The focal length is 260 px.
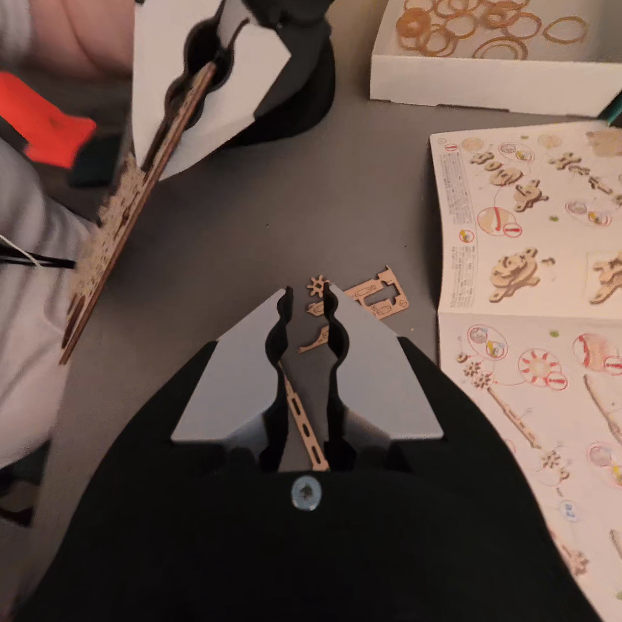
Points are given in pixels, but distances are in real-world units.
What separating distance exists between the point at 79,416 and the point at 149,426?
0.195 metres

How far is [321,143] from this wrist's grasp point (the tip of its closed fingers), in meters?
0.152

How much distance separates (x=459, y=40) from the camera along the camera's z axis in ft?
0.743

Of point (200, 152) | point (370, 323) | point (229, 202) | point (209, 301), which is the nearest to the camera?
point (370, 323)

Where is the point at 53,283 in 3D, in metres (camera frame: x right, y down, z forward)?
(-0.263, -0.028, 0.267)

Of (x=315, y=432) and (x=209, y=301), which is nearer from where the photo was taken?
(x=315, y=432)

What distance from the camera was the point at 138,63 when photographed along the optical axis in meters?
0.121

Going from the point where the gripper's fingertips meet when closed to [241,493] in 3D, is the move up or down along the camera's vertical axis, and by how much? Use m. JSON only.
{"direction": "down", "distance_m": 0.048}

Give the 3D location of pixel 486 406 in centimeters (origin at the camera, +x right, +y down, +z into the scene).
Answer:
(10.5, 5.7, 15.6)

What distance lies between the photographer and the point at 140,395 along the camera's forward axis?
195 millimetres

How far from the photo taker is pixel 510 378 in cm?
15.7

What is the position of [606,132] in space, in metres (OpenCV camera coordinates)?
(0.209, -0.126, 0.184)

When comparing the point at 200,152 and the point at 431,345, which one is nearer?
the point at 200,152

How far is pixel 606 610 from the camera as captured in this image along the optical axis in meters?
0.127

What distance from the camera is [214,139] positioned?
0.145 m

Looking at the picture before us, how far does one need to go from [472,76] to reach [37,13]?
0.395 meters

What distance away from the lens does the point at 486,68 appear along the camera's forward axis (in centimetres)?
18.2

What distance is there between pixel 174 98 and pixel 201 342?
5.86 inches

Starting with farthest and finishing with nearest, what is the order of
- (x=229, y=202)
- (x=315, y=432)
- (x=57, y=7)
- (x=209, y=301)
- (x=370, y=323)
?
(x=57, y=7) → (x=229, y=202) → (x=209, y=301) → (x=315, y=432) → (x=370, y=323)

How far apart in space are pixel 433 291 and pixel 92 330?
27.0cm

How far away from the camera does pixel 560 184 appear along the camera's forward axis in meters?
0.171

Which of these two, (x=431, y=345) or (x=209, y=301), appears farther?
(x=209, y=301)

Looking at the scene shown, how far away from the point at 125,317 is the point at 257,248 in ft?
0.402

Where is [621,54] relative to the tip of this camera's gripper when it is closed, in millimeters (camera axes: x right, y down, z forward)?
(212, -161, 24)

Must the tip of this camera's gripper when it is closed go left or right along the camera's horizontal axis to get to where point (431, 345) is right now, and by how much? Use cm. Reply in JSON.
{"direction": "right", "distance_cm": 8.0}

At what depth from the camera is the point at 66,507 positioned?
182mm

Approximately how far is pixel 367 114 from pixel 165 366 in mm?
267
